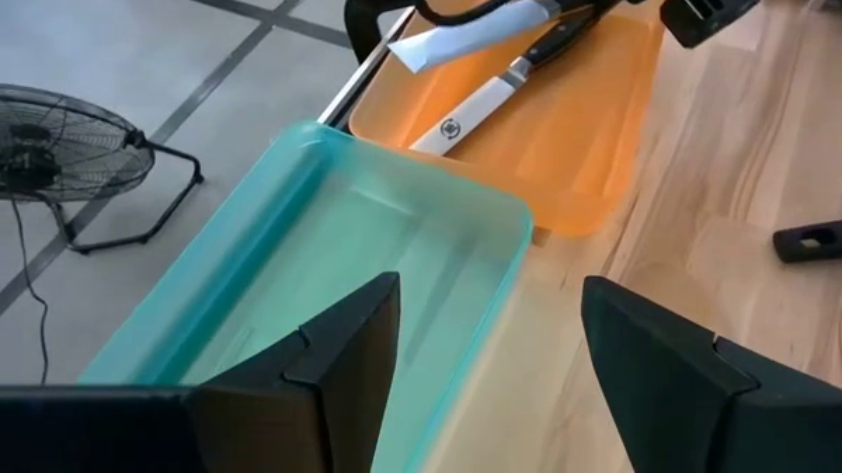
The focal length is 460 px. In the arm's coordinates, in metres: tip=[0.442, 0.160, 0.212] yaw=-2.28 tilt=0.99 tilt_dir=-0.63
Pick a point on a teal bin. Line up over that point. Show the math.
Teal bin: at (337, 249)
Spot straight below the gripper: (508, 452)
Error right in the picture ≈ -0.118 m
Error up in the picture ≈ 0.137 m
Picture right, in the arm's axes = (cos(yaw), sin(yaw)) = (cos(-2.28), sin(-2.28)) = (-0.651, -0.759)
Picture up, in the arm's axes = (-sin(yaw), cos(yaw)) = (0.759, -0.651)
Move = error right × picture right + error up × picture up = -0.118 × (-0.651, -0.759) + 0.137 × (0.759, -0.651) = (0.181, 0.000) m
Target = tip + move = (0.442, 0.160) + (0.181, 0.000) = (0.623, 0.160) m
Distance to move = √(0.181² + 0.000²) = 0.181 m
Lined up before moving (within 0.02 m)? 0.181 ≥ 0.02, so no
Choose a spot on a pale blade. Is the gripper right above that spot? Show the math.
Pale blade: at (484, 98)
Spot straight below the gripper: (508, 452)
Error right in the picture ≈ -0.001 m
Error up in the picture ≈ 0.261 m
Picture right, in the arm's axes = (cos(yaw), sin(yaw)) = (cos(-2.28), sin(-2.28)) = (-0.651, -0.759)
Picture up, in the arm's axes = (-sin(yaw), cos(yaw)) = (0.759, -0.651)
Move = error right × picture right + error up × picture up = -0.001 × (-0.651, -0.759) + 0.261 × (0.759, -0.651) = (0.199, -0.169) m
Target = tip + move = (0.442, 0.160) + (0.199, -0.169) = (0.641, -0.009) m
Distance to move = √(0.199² + (-0.169)²) = 0.261 m
Lined up (within 0.02 m)? 0.261 ≥ 0.02, so no
